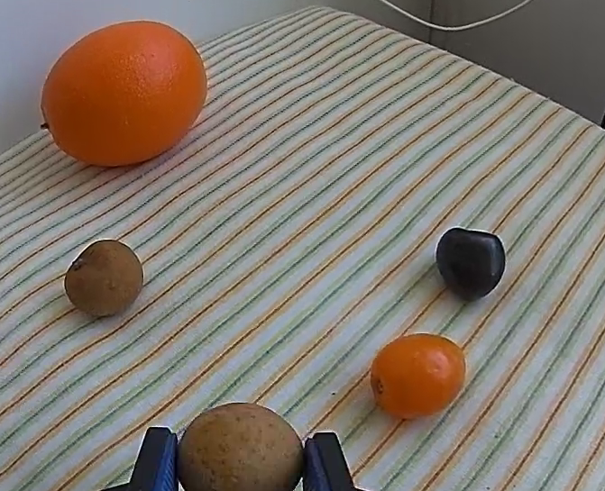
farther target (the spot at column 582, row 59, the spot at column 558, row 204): The spot at column 582, row 59.
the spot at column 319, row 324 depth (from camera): 18.1 centimetres.
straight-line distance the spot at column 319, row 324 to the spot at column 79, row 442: 8.5 centimetres.
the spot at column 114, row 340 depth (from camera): 17.8 centimetres.
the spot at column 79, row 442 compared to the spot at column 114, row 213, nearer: The spot at column 79, row 442.
